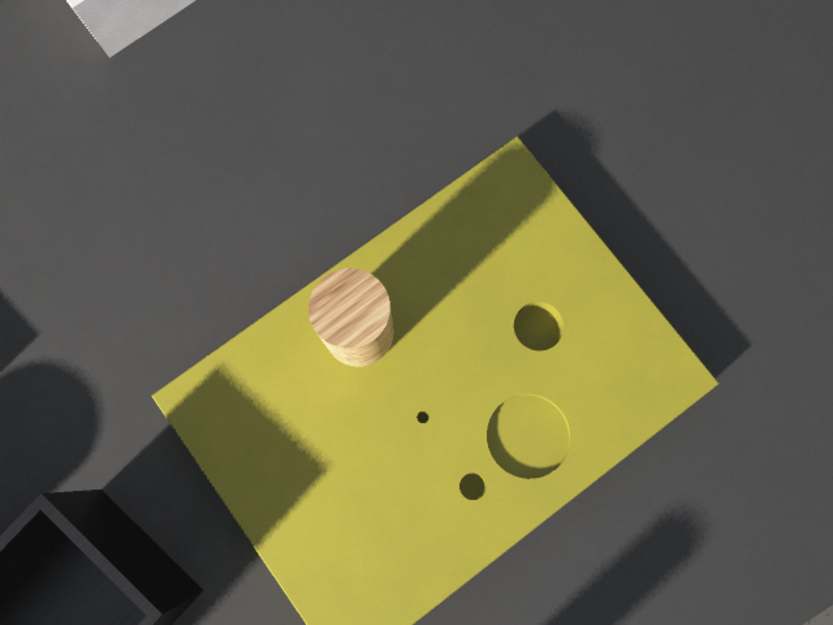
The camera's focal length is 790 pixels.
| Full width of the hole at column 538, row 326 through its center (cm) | 2.2 centimetres |
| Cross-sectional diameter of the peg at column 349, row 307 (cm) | 3.0 centimetres |
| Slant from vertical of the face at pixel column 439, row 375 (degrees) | 90 degrees |
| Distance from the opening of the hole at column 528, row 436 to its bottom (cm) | 0.4 centimetres |
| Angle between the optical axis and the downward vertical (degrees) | 11 degrees |
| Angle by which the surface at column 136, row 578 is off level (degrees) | 89 degrees |
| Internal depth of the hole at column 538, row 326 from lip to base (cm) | 1.1 centimetres |
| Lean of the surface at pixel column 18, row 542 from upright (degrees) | 1 degree |
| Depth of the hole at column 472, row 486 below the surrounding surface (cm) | 0.8 centimetres |
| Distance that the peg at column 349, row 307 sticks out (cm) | 5.3 centimetres |
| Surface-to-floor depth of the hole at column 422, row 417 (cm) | 0.8 centimetres |
